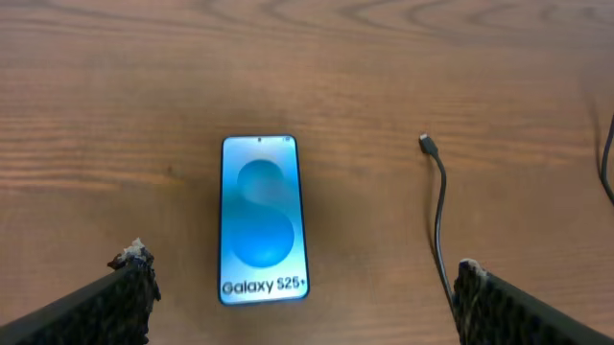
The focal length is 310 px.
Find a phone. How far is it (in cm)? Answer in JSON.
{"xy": [263, 276], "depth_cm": 26.2}
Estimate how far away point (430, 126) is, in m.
0.367
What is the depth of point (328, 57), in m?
0.393
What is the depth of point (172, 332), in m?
0.244
